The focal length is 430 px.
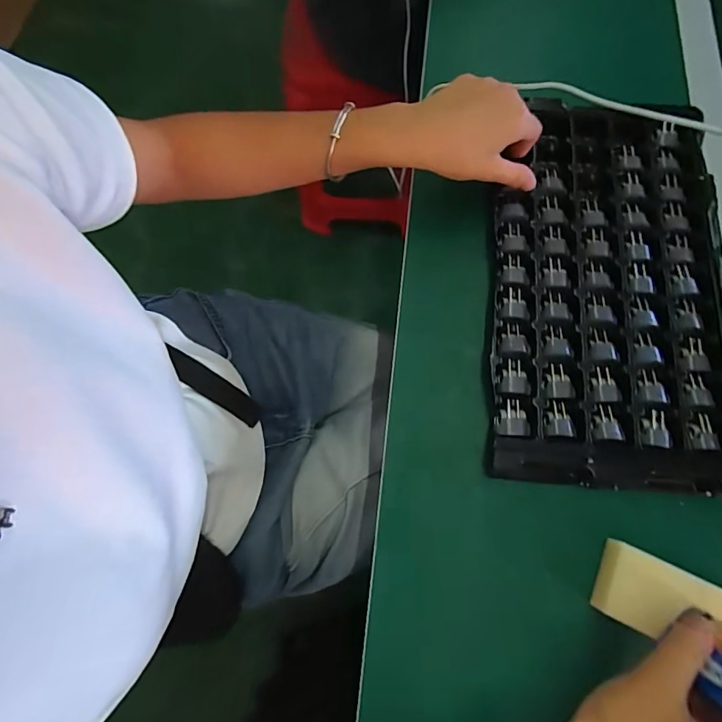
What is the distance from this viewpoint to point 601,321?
0.35 meters

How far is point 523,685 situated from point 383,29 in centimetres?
94.6

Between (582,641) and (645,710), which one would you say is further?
(582,641)

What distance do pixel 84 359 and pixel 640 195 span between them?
460mm

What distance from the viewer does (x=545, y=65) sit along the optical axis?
0.66m

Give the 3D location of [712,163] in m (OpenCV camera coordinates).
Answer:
(0.361, -0.202, 0.395)

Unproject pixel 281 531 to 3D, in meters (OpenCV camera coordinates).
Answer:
(-0.078, 0.173, 0.461)

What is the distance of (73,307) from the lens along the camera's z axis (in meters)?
0.23

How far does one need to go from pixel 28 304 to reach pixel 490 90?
34.2cm

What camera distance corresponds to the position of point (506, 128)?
33.1 cm

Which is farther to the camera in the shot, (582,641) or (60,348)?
(582,641)

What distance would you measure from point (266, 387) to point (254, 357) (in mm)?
37

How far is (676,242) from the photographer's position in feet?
1.18

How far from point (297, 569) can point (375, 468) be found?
0.445 feet

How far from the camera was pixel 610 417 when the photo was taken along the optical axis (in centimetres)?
33.3

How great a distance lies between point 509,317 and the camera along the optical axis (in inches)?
14.15

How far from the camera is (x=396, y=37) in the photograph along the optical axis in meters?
0.75

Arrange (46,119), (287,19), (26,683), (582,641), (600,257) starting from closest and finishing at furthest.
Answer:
(26,683), (46,119), (582,641), (600,257), (287,19)

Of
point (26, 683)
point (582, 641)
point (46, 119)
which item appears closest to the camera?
point (26, 683)

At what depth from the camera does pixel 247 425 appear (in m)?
0.44

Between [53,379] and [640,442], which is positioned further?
[640,442]

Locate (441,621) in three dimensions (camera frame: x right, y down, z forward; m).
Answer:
(0.067, 0.207, 0.356)

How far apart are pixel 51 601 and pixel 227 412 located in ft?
0.74
